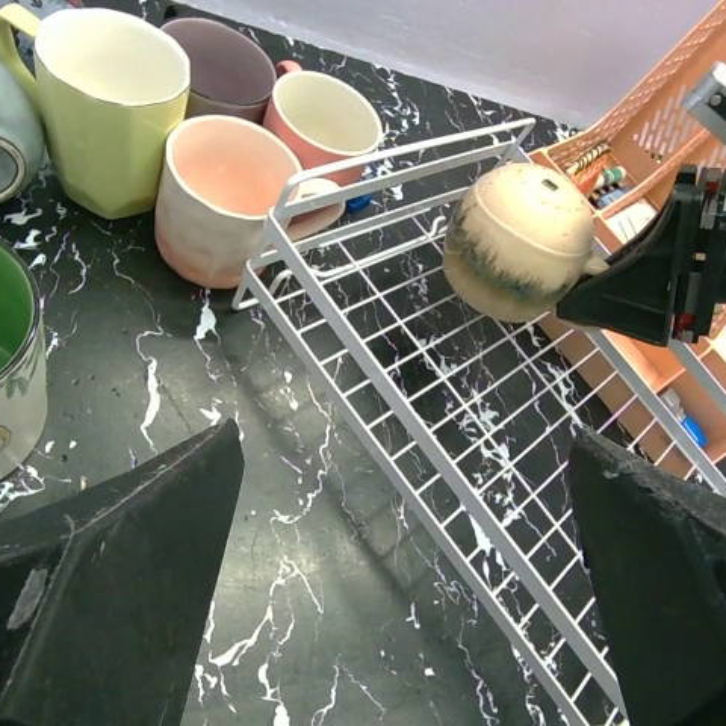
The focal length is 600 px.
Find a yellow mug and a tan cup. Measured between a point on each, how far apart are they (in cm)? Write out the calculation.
Yellow mug: pixel (109, 89), depth ≈ 35.8 cm
Tan cup: pixel (324, 120), depth ≈ 44.8 cm
Difference in the image plane ≈ 12.0 cm
Depth difference = 44.8 - 35.8 = 9.0 cm
Straight-line distance = sqrt(difference in the image plane^2 + depth difference^2) = sqrt(12.0^2 + 9.0^2) = 15.0 cm
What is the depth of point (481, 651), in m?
0.40
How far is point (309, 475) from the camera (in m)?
0.40
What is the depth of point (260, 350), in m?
0.43
